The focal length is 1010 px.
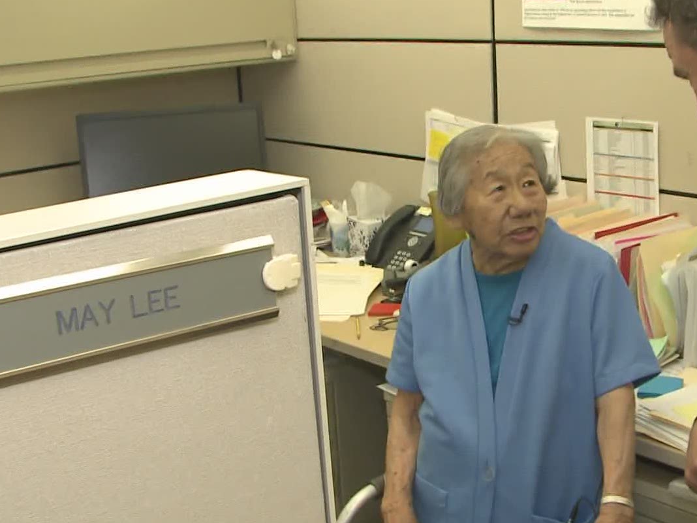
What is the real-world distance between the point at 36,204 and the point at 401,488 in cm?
171

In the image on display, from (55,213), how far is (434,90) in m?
2.30

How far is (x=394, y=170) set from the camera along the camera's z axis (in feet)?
9.64

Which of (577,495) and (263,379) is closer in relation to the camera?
(263,379)

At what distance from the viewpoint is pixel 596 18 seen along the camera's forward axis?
2207 millimetres

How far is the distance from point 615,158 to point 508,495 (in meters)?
0.93

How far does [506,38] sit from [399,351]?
1006mm

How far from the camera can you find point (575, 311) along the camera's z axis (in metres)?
1.67

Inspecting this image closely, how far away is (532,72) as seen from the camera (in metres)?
2.42

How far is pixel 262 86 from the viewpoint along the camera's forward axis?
335 cm

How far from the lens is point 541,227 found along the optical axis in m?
1.74

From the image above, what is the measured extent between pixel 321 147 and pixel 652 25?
6.32ft

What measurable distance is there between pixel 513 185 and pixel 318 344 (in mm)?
1267

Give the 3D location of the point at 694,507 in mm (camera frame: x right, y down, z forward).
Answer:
(561, 400, 1592)

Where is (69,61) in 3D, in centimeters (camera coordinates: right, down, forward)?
(-73, -52, 276)

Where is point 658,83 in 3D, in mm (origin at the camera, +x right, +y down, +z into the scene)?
(660, -380, 2108)

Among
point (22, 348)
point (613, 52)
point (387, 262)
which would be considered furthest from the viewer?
point (387, 262)

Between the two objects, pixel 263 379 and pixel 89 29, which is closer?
pixel 263 379

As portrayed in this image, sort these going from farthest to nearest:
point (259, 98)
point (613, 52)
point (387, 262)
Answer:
1. point (259, 98)
2. point (387, 262)
3. point (613, 52)

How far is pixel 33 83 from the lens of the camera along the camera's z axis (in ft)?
8.87

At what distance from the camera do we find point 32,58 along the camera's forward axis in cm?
269

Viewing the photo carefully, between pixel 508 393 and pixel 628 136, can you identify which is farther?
pixel 628 136

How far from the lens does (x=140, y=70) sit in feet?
9.48
